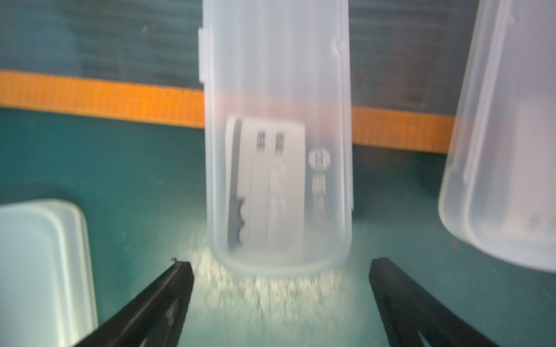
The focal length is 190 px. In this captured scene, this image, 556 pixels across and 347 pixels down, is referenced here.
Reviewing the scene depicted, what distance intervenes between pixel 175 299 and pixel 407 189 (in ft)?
0.512

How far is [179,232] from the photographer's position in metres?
0.142

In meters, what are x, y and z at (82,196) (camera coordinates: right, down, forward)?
(-0.145, 0.021, 0.144)

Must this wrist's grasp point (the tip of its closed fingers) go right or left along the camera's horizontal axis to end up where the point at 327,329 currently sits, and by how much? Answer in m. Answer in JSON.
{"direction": "right", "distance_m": 0.037}

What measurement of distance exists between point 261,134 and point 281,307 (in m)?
0.121

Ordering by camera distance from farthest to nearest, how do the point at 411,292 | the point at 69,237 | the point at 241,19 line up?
the point at 69,237, the point at 241,19, the point at 411,292

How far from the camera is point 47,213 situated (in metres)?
0.130

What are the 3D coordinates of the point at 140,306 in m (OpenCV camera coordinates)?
(-0.049, 0.046, 0.069)

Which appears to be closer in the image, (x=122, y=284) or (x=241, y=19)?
(x=241, y=19)

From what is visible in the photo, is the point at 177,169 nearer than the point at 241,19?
No

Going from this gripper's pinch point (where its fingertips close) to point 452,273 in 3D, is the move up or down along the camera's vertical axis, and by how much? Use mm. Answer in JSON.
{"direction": "down", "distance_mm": 23}

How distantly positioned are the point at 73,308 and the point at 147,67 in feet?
0.515

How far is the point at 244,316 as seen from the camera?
143 mm

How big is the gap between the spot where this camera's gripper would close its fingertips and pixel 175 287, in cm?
4.6

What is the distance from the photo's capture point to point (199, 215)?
0.466ft

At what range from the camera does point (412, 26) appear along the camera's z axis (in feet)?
0.424

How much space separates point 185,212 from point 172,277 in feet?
0.210

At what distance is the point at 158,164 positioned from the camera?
0.470 ft

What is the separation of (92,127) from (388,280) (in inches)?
8.22

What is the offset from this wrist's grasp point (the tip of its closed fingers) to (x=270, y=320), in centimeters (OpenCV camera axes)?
(-0.5, 5.6, 4.9)

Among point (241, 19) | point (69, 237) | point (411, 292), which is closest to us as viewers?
point (411, 292)

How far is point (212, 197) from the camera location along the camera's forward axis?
0.102 m

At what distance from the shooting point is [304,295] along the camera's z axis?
0.473 feet

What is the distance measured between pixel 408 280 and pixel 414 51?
132 millimetres

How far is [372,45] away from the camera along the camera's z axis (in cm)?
13.0

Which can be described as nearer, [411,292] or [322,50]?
[411,292]

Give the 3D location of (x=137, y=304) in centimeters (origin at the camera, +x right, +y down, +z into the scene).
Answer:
(-5.0, 4.6, 7.0)
